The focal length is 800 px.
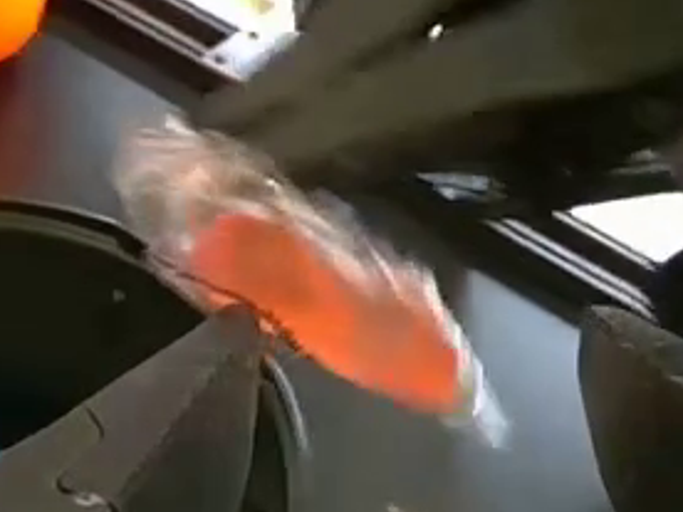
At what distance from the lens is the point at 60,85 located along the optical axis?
522 millimetres

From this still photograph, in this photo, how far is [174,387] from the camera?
0.080 metres

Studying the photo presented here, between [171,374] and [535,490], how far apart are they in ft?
1.273

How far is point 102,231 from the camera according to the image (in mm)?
275

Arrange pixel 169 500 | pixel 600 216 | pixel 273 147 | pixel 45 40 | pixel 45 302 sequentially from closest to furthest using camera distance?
pixel 169 500 → pixel 273 147 → pixel 45 302 → pixel 45 40 → pixel 600 216

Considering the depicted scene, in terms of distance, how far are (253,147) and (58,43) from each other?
496 mm

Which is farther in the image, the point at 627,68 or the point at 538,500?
the point at 538,500

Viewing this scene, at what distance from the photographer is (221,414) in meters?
0.089

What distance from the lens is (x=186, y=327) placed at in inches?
11.03

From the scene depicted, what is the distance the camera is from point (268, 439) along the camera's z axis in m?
0.249

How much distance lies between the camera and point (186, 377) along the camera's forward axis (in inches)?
3.26

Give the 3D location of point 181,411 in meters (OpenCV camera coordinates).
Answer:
(-0.015, 0.014, 0.075)

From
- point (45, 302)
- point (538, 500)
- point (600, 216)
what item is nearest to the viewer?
point (45, 302)

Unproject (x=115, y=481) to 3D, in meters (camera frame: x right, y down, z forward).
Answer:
(-0.018, 0.017, 0.063)

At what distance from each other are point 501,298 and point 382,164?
1.414ft

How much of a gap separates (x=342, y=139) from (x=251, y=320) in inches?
1.12

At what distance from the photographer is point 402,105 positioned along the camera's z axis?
0.113m

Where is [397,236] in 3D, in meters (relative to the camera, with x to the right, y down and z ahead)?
(0.037, -0.014, 0.540)

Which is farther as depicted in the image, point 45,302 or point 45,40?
point 45,40

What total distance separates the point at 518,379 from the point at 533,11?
0.394 metres

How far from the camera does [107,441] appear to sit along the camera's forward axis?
0.069m

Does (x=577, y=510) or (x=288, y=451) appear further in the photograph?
(x=577, y=510)
